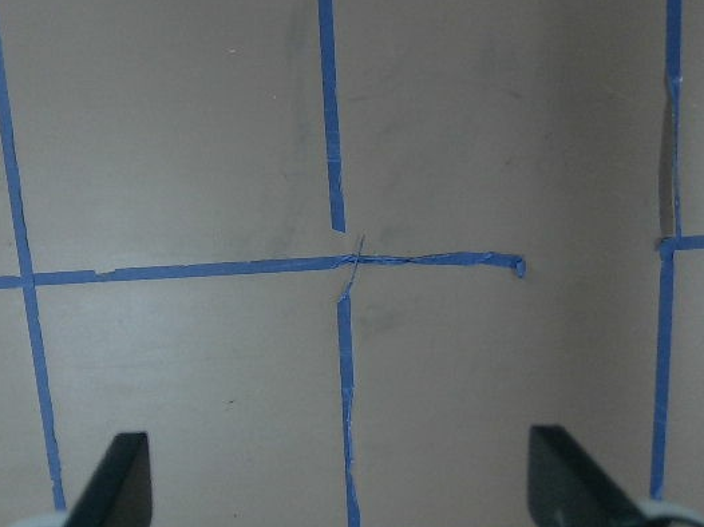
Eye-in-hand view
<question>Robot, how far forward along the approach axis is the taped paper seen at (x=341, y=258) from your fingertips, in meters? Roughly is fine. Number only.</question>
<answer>0.31</answer>
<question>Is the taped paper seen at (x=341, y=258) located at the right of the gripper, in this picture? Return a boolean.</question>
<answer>true</answer>
